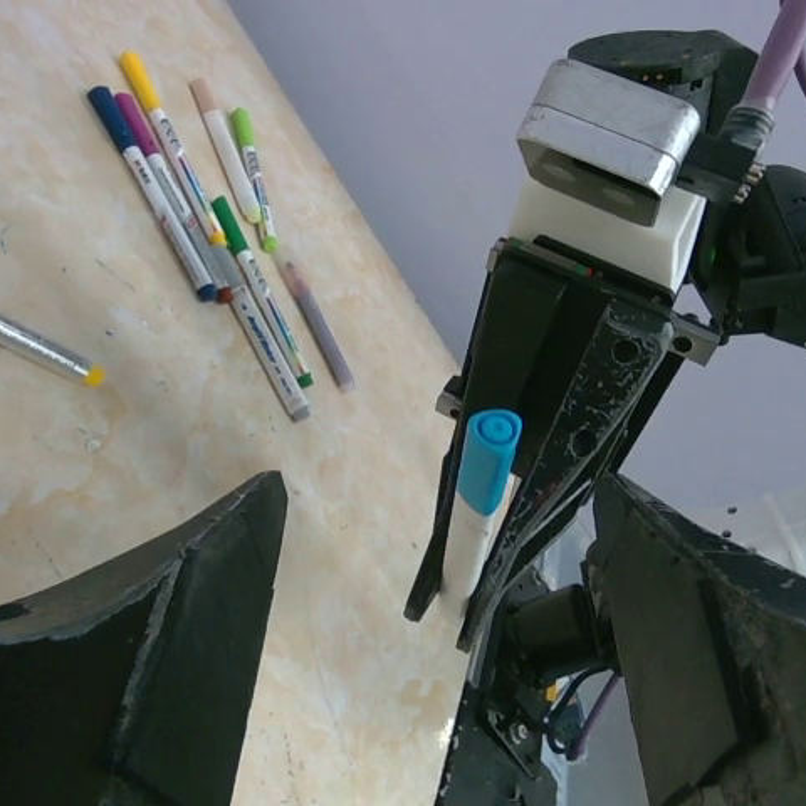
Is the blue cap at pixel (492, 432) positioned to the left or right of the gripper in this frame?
right
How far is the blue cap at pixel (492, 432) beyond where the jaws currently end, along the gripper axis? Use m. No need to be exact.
around 0.01 metres
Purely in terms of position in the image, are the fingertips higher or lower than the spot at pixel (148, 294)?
lower
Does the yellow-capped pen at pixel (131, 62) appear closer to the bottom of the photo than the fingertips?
nope
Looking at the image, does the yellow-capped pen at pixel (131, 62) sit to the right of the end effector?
nope
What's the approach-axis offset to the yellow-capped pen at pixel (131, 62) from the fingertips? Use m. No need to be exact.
around 0.36 metres
